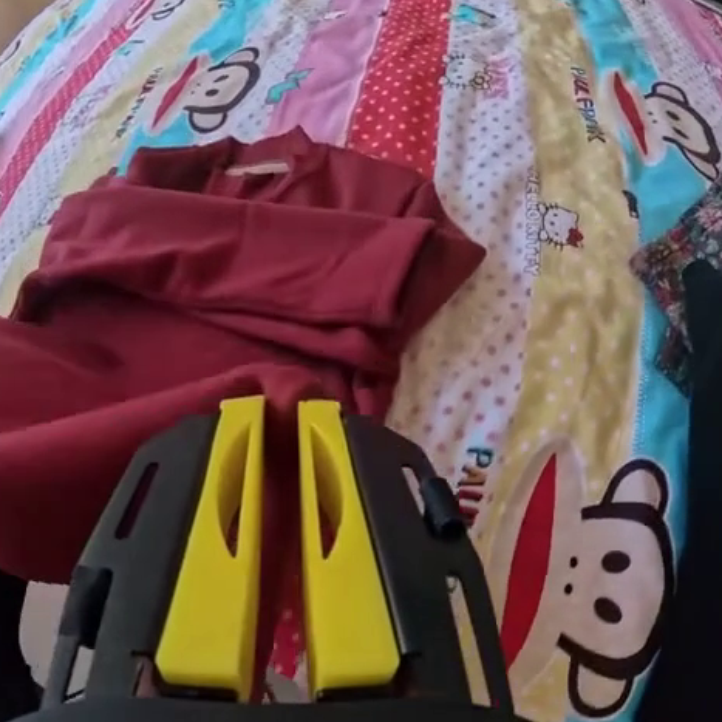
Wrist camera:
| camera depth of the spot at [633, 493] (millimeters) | 315 |
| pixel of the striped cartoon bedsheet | [459, 62] |
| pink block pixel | Can't see any pink block. |
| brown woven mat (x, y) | Not in view. |
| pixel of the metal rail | Not in this picture. |
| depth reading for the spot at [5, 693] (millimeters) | 302 |
